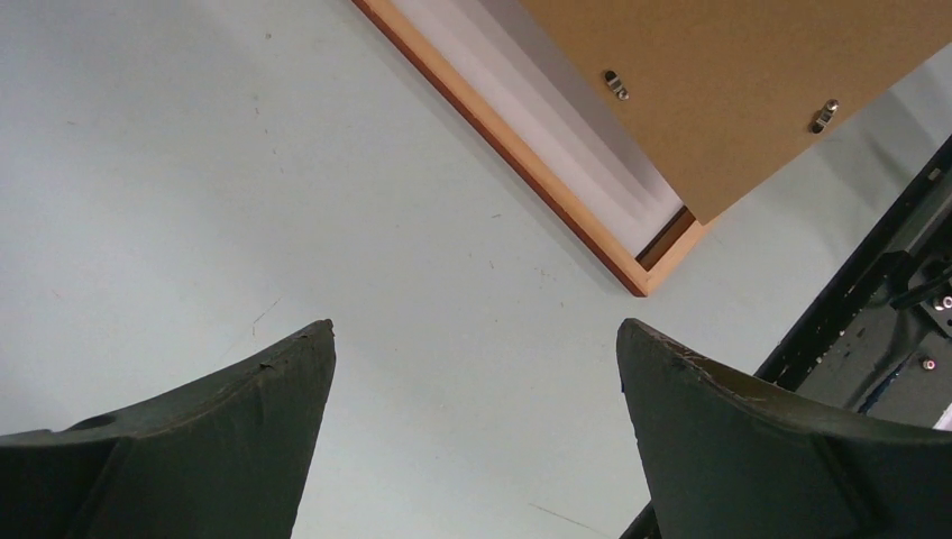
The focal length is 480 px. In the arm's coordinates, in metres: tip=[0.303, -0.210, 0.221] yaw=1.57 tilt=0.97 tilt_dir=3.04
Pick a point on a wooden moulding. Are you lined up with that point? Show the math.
Wooden moulding: at (642, 270)
Going straight down, the gripper lands at: (437, 322)
Offset right in the image ≈ 0.156 m
Offset up in the image ≈ 0.037 m
Image right, in the arm's axes = (cos(yaw), sin(yaw)) = (cos(1.57), sin(1.57)) = (0.001, 1.000)
Image up, in the arm's axes = (-sin(yaw), cos(yaw)) = (-1.000, 0.001)
Move = offset right × image right + offset up × image up = 0.156 × (0.001, 1.000) + 0.037 × (-1.000, 0.001) = (-0.037, 0.156) m
New position = tip + move = (0.303, -0.210) + (-0.037, 0.156) = (0.266, -0.054) m
Distance to move = √((-0.037)² + 0.156²) = 0.160 m
Lined up (within 0.02 m)? 0.160 ≥ 0.02, so no
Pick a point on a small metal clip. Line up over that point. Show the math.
Small metal clip: at (824, 117)
Going straight down, the gripper lands at: (437, 322)
Offset right in the image ≈ 0.240 m
Offset up in the image ≈ 0.127 m
Image right, in the arm's axes = (cos(yaw), sin(yaw)) = (cos(1.57), sin(1.57)) = (0.001, 1.000)
Image up, in the arm's axes = (-sin(yaw), cos(yaw)) = (-1.000, 0.001)
Move = offset right × image right + offset up × image up = 0.240 × (0.001, 1.000) + 0.127 × (-1.000, 0.001) = (-0.127, 0.240) m
New position = tip + move = (0.303, -0.210) + (-0.127, 0.240) = (0.176, 0.030) m
Distance to move = √((-0.127)² + 0.240²) = 0.272 m
Lined up to begin with (within 0.02 m)? 0.272 ≥ 0.02, so no
